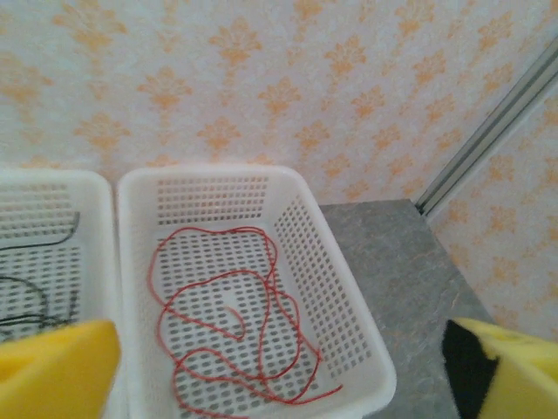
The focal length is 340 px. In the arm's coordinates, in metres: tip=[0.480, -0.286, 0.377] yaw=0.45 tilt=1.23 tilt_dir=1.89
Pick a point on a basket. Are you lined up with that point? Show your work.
Basket: at (336, 278)
Going straight down, the gripper lands: below the picture
Error right in the picture ≈ 0.158 m
Error up in the picture ≈ 0.199 m
Picture right, in the arm's axes = (cos(yaw), sin(yaw)) = (cos(0.45), sin(0.45)) = (0.900, 0.435)
Picture up, in the arm's axes = (-sin(yaw), cos(yaw)) = (-0.435, 0.900)
Move = error right × picture right + error up × picture up = 0.158 × (0.900, 0.435) + 0.199 × (-0.435, 0.900) = (0.056, 0.248) m
Goal = tip + move = (0.480, -0.286) + (0.056, 0.248) = (0.536, -0.038) m
Length of the move = √(0.056² + 0.248²) = 0.254 m
Lined up (within 0.02 m)? 0.254 ≥ 0.02, so no
